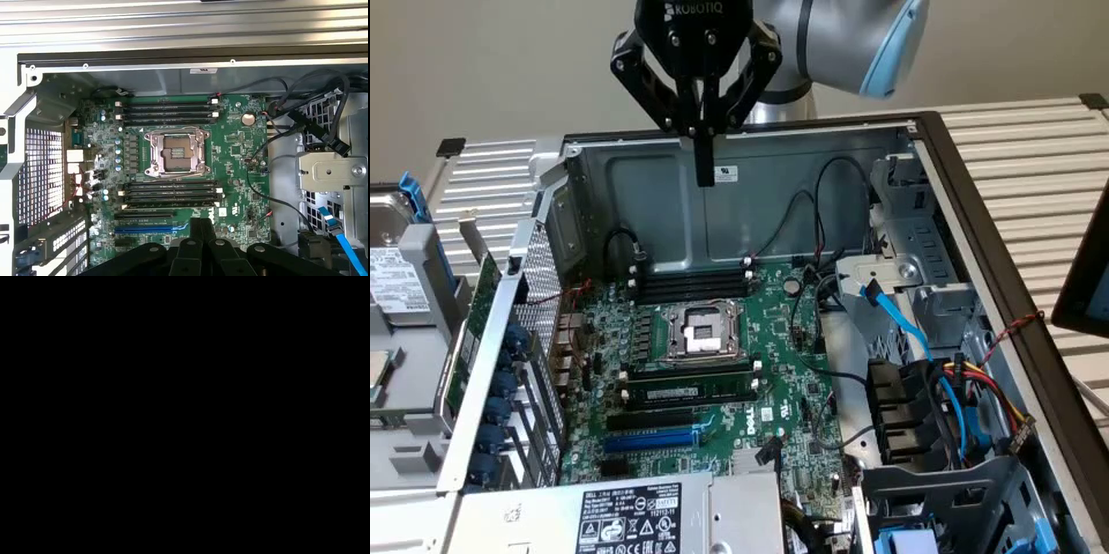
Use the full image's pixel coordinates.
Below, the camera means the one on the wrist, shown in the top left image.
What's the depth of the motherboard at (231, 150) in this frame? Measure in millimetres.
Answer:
Approx. 356 mm
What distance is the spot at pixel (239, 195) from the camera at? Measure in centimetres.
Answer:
Approx. 35.3 cm
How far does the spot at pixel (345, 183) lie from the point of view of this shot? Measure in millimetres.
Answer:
Approx. 273 mm
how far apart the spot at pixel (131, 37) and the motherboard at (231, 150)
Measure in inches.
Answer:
Approx. 9.9 in
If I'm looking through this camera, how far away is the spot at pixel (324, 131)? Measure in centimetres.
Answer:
Approx. 29.9 cm
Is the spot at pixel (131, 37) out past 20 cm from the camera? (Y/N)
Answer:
Y
